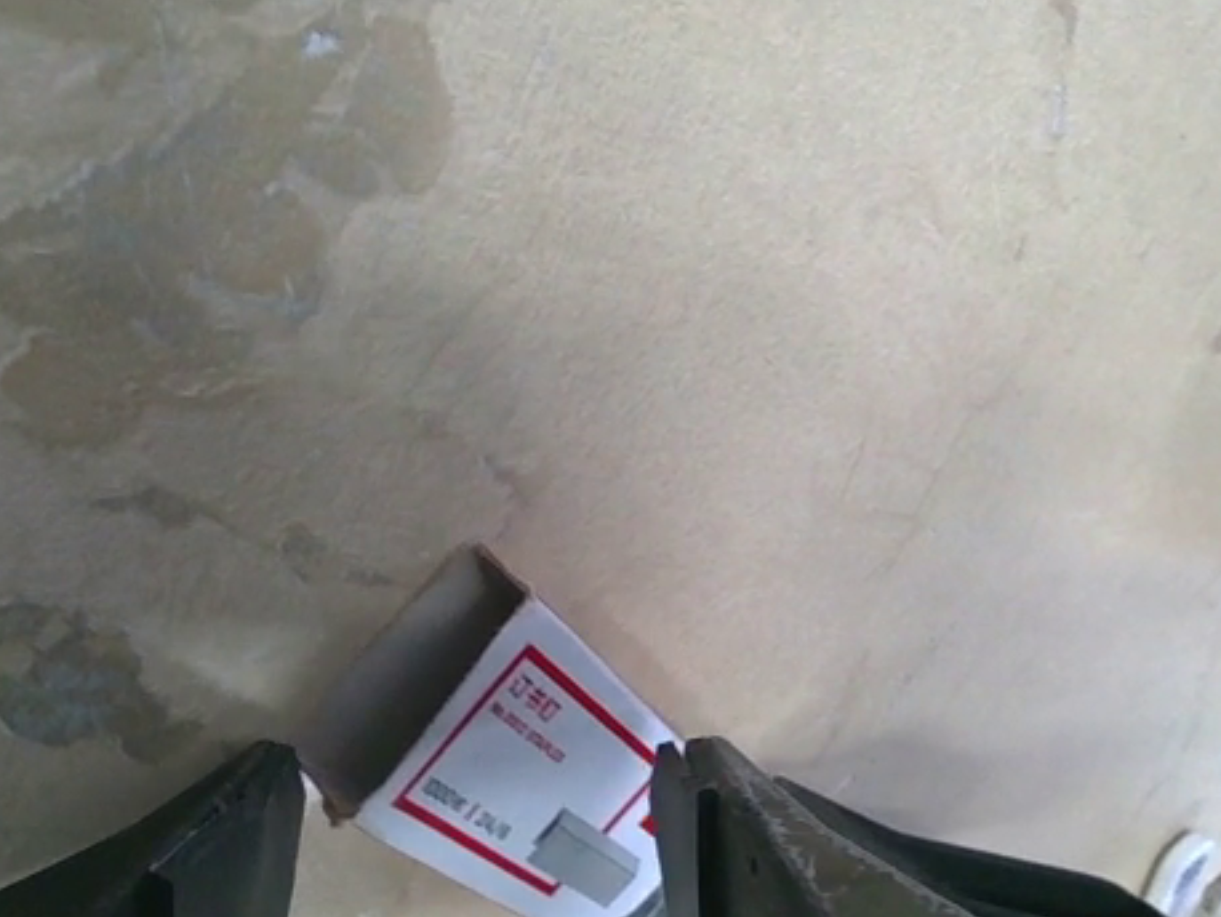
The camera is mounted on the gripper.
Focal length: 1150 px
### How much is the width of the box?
Just about 1.5 in.

